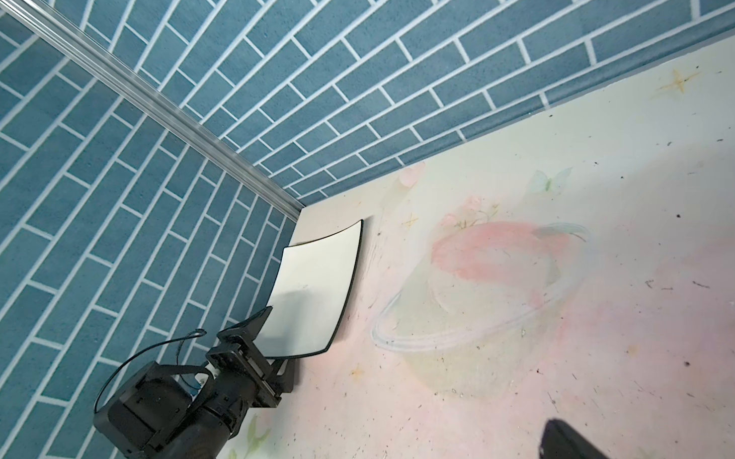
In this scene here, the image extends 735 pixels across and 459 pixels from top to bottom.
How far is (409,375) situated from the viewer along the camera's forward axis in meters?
0.39

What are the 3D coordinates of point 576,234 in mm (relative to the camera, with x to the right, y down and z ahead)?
(213, 6, 344)

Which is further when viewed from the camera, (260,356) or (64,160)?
(64,160)

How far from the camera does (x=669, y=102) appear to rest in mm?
352

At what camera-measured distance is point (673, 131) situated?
0.34 meters

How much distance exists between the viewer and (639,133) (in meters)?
0.36

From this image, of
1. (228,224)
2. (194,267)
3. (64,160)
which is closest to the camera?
(64,160)

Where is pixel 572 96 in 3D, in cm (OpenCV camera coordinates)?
(26.5, -15.9, 44.6)

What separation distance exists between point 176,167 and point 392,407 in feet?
1.88

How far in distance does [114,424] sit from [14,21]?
59.3cm

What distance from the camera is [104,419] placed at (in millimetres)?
312

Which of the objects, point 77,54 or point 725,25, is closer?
point 725,25

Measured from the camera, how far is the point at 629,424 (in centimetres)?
24.5

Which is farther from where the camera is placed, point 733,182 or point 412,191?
point 412,191

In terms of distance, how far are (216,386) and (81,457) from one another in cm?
27.9

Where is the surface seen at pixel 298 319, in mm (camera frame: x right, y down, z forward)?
(-118, 146, 577)

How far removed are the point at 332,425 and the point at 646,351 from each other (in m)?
0.34

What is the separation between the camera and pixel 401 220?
53.8 centimetres

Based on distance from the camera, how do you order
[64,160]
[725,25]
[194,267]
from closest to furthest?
[725,25]
[64,160]
[194,267]

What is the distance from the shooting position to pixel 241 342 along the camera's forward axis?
424mm

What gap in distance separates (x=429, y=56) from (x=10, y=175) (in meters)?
0.61

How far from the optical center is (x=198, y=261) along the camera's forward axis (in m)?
0.66

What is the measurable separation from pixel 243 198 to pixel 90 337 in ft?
1.17
